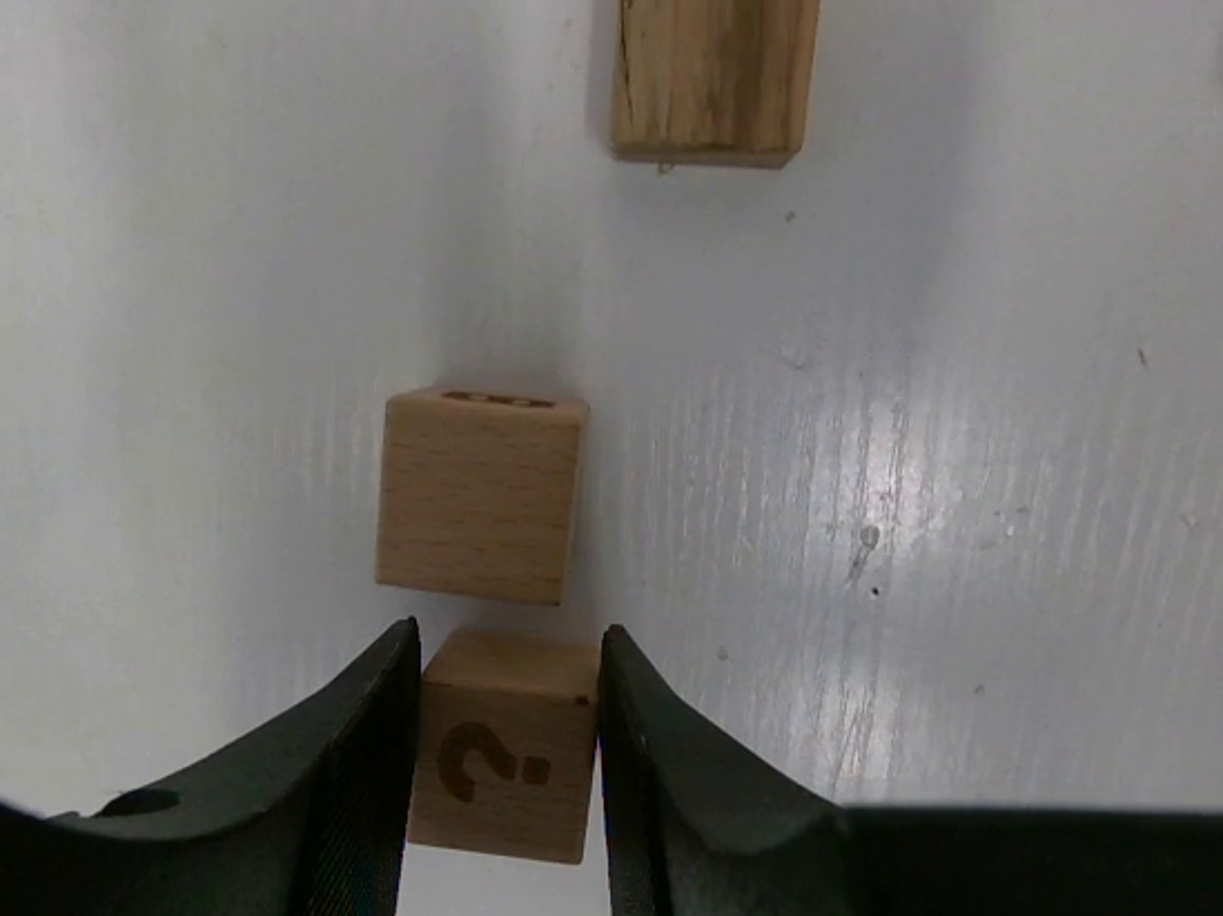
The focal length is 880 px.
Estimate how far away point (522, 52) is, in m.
0.145
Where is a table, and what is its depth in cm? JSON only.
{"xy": [994, 513], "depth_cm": 15.5}
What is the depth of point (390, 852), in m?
0.120
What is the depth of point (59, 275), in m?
0.160
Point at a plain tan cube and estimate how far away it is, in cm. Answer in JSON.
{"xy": [482, 495], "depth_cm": 13.5}
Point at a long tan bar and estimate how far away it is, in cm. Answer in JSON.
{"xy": [713, 79], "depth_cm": 13.0}
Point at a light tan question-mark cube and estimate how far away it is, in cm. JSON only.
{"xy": [500, 770], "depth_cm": 13.5}
